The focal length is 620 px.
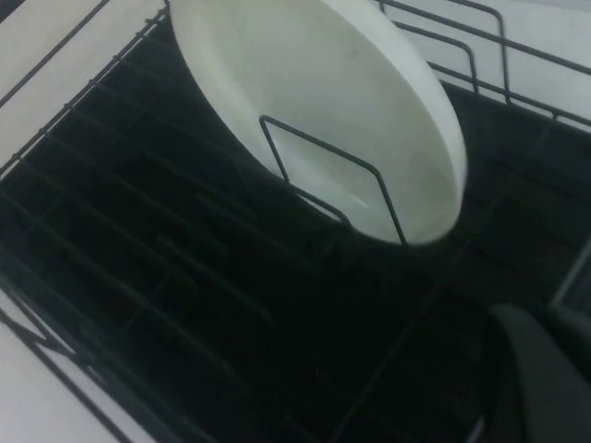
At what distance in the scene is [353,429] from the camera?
0.332 metres

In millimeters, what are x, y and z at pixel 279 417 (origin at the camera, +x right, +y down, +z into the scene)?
(-9, 110, 346)

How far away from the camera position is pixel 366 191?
37.2 centimetres

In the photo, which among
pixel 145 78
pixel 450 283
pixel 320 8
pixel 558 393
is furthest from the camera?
pixel 145 78

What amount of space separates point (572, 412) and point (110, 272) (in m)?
0.395

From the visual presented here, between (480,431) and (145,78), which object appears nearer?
(480,431)

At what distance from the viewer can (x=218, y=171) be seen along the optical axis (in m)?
0.448

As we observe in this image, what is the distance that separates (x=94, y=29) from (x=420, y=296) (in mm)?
355

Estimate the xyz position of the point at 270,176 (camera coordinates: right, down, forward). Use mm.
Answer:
(-16, -30, 415)

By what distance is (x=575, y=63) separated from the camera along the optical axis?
0.415 meters

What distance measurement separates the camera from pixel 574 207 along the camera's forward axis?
14.46 inches

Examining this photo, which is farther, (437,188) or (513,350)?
(437,188)

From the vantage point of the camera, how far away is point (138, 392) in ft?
1.273

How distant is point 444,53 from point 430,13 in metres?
0.030

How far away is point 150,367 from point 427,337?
0.172 meters

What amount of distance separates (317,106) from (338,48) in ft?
0.184

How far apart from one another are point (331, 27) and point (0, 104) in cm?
33.7

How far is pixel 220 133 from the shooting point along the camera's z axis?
46.4 centimetres

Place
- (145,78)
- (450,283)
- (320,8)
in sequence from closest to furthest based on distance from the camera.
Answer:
(320,8) < (450,283) < (145,78)

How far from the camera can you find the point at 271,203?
16.58 inches

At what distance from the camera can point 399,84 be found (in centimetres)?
26.6

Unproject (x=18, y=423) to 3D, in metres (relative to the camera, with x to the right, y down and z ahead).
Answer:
(-0.181, 0.133, 0.406)

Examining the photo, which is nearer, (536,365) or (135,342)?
(536,365)
